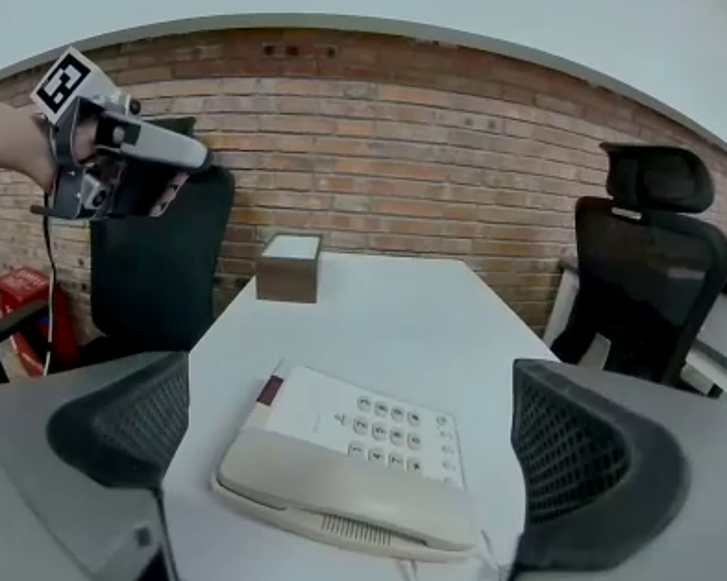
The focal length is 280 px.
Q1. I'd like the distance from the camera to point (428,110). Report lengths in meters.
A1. 0.746 m.

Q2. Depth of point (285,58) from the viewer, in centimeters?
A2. 64.1 cm.

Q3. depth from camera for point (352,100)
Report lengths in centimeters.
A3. 71.7 cm.

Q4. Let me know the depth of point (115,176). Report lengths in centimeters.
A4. 20.6 cm.

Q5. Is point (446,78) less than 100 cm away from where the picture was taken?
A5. Yes.

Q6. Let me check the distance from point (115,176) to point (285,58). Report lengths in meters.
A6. 0.732 m.

